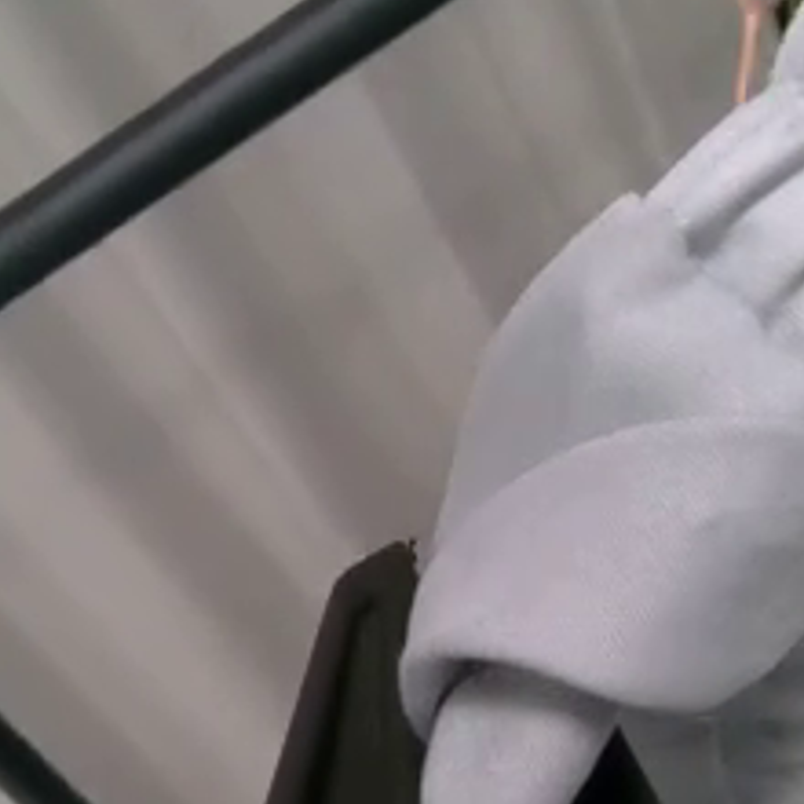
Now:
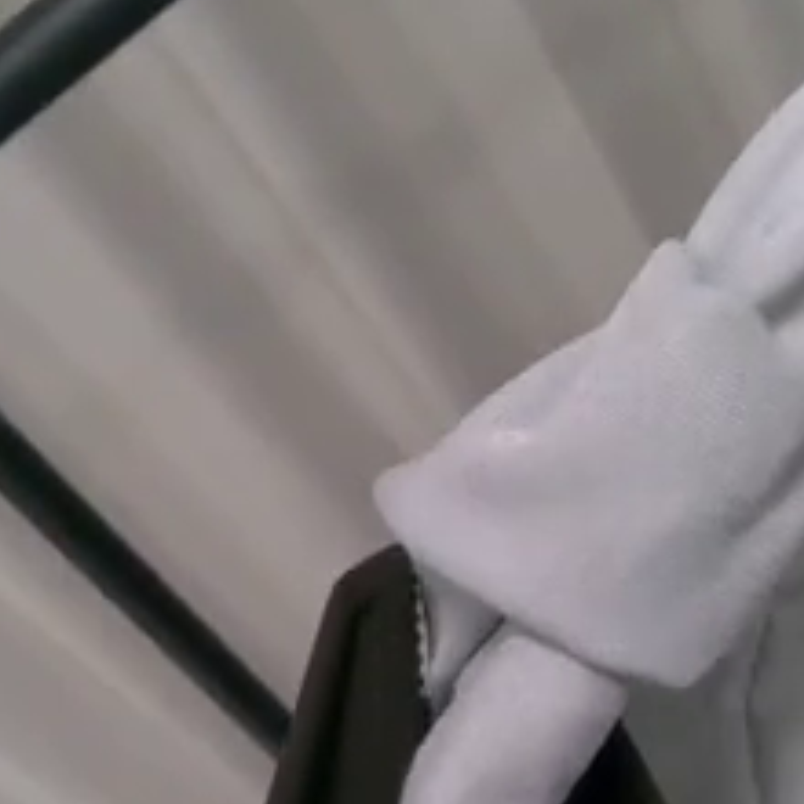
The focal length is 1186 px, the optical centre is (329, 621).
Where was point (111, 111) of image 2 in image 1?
hidden
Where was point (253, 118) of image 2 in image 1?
[159, 270]
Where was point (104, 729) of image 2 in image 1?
out of view
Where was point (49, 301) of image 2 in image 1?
out of view
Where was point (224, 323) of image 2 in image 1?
[125, 460]
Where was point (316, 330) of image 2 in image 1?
[215, 469]
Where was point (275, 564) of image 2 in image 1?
[169, 692]
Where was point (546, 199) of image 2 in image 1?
[438, 354]
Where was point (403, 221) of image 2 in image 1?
[302, 369]
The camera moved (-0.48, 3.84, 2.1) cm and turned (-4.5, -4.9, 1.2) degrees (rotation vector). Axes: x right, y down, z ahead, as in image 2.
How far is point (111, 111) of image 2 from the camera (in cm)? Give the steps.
Match in image 1: hidden, so can't triangulate
Estimated depth ~ 93.0 cm
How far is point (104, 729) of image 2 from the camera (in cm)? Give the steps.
Match in image 1: out of view, so can't triangulate
Estimated depth ~ 128.3 cm
